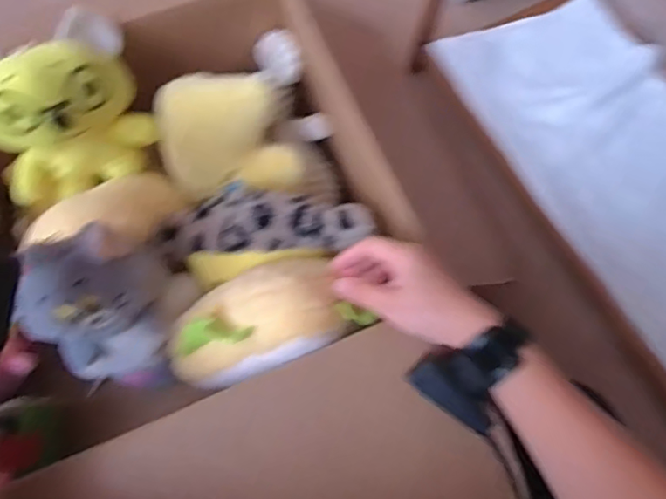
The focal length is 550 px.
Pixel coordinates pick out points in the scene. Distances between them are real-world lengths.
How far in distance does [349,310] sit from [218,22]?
378 mm

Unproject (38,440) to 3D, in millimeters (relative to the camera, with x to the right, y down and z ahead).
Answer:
(-314, 204, 597)

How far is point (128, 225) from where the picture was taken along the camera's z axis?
58.3 cm

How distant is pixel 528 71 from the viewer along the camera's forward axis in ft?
2.676

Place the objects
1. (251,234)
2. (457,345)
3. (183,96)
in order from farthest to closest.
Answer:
(183,96) > (251,234) > (457,345)

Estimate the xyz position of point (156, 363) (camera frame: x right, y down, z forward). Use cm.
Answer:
(-18.7, 12.1, 58.8)

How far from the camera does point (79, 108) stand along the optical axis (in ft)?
1.830

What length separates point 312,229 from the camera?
1.799 ft

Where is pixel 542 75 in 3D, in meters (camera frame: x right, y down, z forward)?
(0.314, -0.261, 0.812)

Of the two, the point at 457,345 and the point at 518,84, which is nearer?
the point at 457,345

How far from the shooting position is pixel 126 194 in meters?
0.607

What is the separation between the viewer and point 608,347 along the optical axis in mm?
661

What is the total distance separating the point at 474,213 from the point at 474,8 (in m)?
0.434

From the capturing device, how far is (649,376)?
64.3 centimetres

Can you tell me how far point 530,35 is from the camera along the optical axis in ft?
2.754

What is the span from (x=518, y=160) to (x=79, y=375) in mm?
614

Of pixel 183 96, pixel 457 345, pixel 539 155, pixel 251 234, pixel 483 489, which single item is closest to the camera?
pixel 457 345

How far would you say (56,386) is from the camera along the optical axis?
0.644 meters

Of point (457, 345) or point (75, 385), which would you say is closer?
point (457, 345)

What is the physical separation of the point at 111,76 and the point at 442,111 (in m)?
0.433

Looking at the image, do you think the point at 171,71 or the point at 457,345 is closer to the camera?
the point at 457,345

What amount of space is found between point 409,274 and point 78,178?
1.370 feet

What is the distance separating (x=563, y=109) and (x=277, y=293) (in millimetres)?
549
